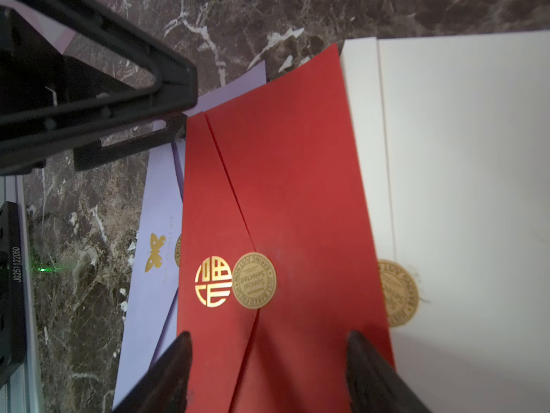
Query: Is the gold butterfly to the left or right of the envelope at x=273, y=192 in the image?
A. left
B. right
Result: A
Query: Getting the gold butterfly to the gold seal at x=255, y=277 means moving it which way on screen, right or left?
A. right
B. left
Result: A
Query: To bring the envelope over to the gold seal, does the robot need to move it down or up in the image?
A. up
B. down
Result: B
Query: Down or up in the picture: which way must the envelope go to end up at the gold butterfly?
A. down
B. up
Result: A
